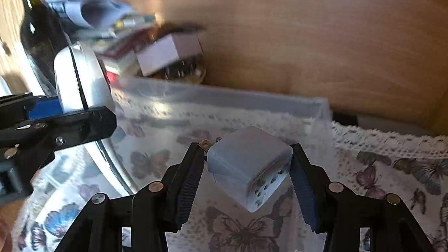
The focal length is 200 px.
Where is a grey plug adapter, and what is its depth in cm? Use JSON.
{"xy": [249, 164], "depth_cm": 8.9}
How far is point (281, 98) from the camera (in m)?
0.194
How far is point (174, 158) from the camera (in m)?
0.221
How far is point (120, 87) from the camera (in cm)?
24.5
